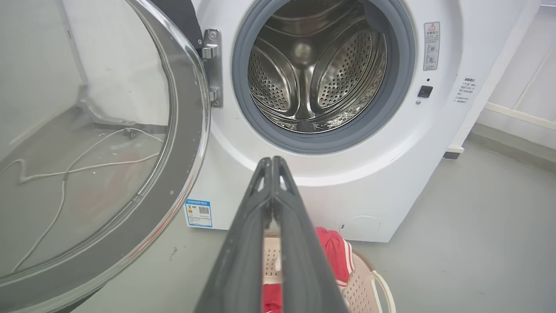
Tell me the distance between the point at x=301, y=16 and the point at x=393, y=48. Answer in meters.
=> 0.360 meters.
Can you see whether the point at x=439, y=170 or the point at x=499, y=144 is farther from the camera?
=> The point at x=499, y=144.
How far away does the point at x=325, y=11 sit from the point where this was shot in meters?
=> 0.629 meters.
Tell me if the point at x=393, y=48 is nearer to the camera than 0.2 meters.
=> Nope.
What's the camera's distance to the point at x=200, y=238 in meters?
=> 0.647 meters.
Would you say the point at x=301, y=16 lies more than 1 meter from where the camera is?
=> Nope.
